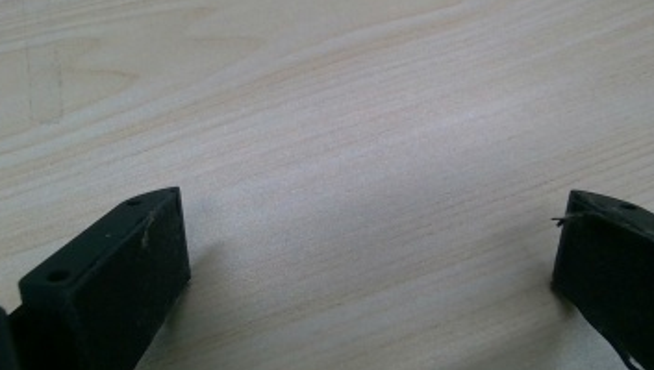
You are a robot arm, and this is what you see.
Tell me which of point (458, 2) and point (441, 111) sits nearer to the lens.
That's point (441, 111).
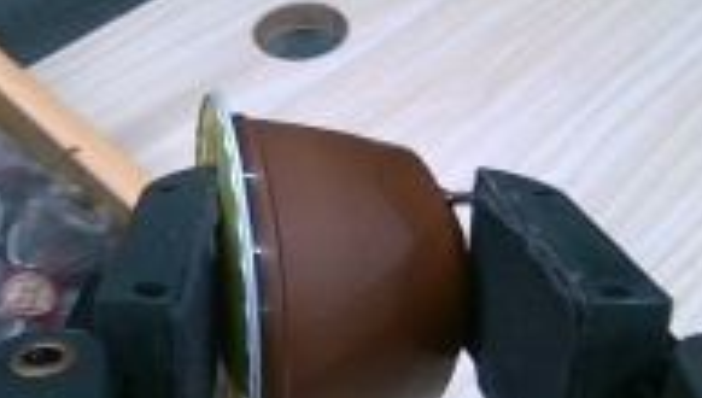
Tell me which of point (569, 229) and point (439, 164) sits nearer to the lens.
That's point (569, 229).
